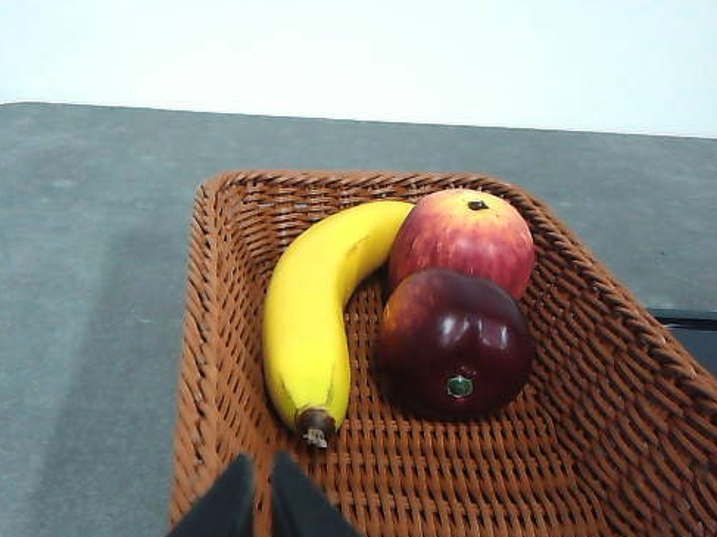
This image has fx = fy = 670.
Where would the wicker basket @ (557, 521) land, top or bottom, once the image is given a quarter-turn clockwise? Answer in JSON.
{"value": "bottom"}
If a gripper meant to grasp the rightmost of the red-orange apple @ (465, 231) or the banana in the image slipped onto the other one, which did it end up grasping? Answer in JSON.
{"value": "the banana"}
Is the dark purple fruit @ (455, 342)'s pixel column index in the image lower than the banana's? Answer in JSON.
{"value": "no"}
